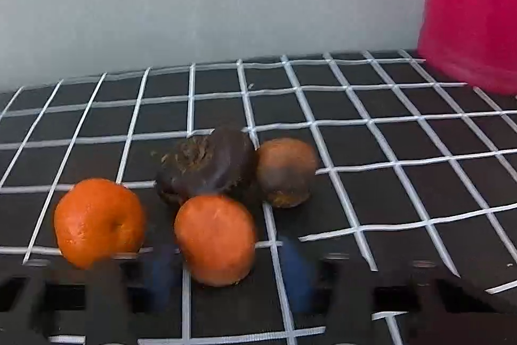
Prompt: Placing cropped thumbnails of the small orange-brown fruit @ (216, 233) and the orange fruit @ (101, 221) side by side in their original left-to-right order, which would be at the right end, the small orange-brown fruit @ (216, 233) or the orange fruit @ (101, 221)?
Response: the small orange-brown fruit

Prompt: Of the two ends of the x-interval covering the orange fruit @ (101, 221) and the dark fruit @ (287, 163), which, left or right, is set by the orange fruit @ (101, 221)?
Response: left

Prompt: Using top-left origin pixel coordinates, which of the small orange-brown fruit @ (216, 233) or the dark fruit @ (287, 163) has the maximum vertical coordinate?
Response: the small orange-brown fruit

